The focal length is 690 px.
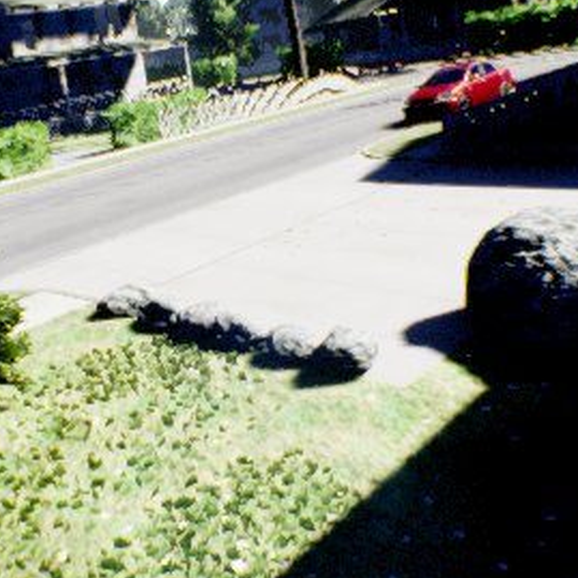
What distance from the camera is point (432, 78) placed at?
2435 cm

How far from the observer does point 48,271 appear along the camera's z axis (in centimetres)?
1227

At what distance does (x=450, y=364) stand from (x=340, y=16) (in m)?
70.6

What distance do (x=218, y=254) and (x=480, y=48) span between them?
45.4 metres

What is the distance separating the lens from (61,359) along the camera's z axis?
337 inches

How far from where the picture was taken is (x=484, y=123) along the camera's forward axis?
18.6m

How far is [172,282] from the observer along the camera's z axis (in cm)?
1095

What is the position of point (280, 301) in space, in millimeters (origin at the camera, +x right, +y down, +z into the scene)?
(-159, 159, 9590)

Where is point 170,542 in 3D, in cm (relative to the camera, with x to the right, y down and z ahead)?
(-90, 188, 518)

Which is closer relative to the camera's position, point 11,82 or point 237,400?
point 237,400

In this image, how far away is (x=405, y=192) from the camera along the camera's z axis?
1476 cm

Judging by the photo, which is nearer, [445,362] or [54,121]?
[445,362]

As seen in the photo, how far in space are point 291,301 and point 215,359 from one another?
1.83 meters

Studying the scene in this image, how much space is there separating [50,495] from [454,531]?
10.8 ft

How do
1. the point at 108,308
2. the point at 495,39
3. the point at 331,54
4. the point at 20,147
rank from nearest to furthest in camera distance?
the point at 108,308
the point at 20,147
the point at 495,39
the point at 331,54

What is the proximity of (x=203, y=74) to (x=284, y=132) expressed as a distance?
155ft

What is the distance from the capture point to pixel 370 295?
31.0ft

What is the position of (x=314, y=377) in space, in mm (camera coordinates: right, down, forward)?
(234, 911, 7430)

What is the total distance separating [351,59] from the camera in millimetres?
77470

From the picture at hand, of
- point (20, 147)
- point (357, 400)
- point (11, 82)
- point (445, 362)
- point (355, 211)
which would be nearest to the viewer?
point (357, 400)

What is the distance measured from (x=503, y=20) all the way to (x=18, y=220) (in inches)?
1683

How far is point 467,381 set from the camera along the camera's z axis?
7.03 meters

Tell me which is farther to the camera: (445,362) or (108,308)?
(108,308)
